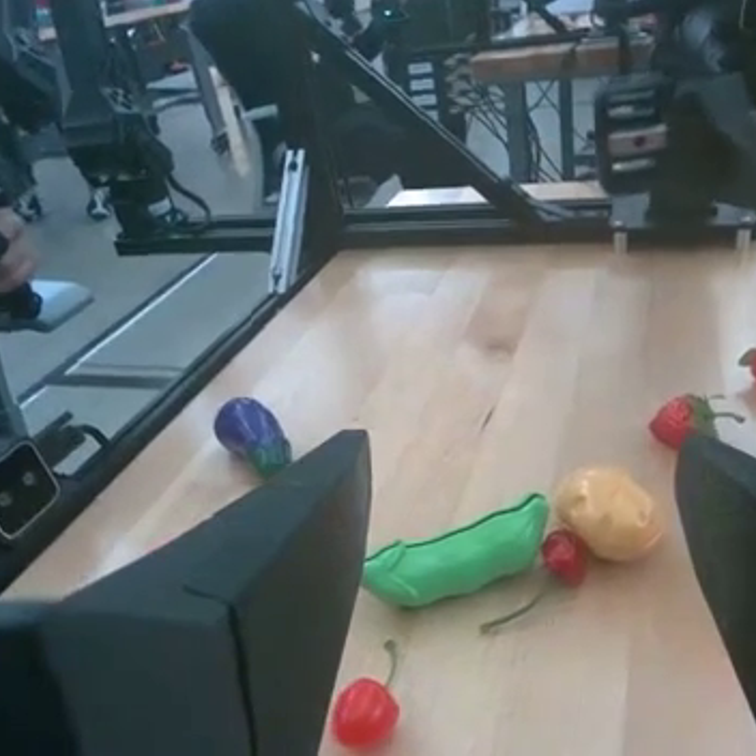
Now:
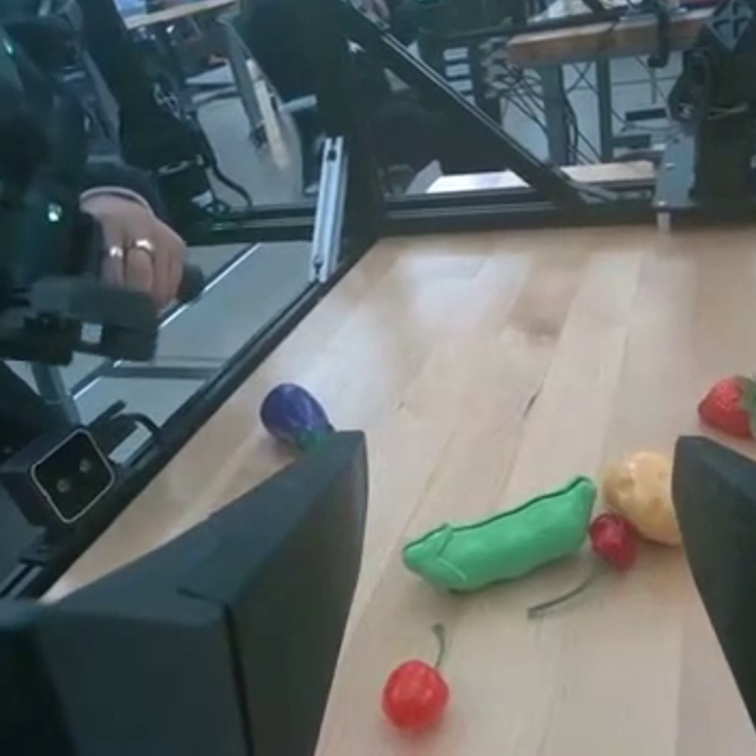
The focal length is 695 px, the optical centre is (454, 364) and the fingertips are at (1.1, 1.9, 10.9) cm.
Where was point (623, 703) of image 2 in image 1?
[571, 720]
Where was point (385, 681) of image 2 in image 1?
[336, 700]
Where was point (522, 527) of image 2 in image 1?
[476, 543]
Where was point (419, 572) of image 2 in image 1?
[371, 589]
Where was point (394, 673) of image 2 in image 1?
[344, 691]
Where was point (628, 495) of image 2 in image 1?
[580, 512]
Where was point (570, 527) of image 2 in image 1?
[523, 543]
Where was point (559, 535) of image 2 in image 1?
[512, 552]
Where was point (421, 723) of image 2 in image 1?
[369, 743]
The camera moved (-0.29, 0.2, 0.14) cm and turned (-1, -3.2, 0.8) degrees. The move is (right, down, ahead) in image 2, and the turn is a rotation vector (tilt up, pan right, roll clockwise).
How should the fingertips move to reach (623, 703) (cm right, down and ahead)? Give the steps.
Match in image 1: (571, 720)
Lens distortion: small
Corrected for the turn = (571, 720) rotated by (1, 3.2, -0.8) degrees = (615, 707)
Disparity in x = 615 − 623 = -8 px, too small to triangulate
Depth ≈ 26.7 cm
Right of the camera = (x − centre x) × depth ÷ focal length = (623 − 454) × 26.7 ÷ 695 = 6.5 cm
Down from the camera = (y − centre y) × depth ÷ focal length = (703 − 364) × 26.7 ÷ 695 = 13.0 cm
Offset = (right, down, depth) − fingertips = (6.5, 13.0, 26.7) − (1.1, 1.9, 10.9) = (5.4, 11.1, 15.8) cm
Between the fingers? no
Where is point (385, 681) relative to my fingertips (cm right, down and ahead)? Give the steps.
Match in image 1: (336, 700)
Lens distortion: small
Corrected for the turn = (336, 700) rotated by (1, 3.2, -0.8) degrees = (381, 684)
Disparity in x = 381 − 385 = -4 px, too small to triangulate
Depth ≈ 27.7 cm
Right of the camera = (x − centre x) × depth ÷ focal length = (385 − 454) × 27.7 ÷ 695 = -2.8 cm
Down from the camera = (y − centre y) × depth ÷ focal length = (681 − 364) × 27.7 ÷ 695 = 12.6 cm
Offset = (right, down, depth) − fingertips = (-2.8, 12.6, 27.7) − (1.1, 1.9, 10.9) = (-3.9, 10.7, 16.8) cm
Between the fingers? no
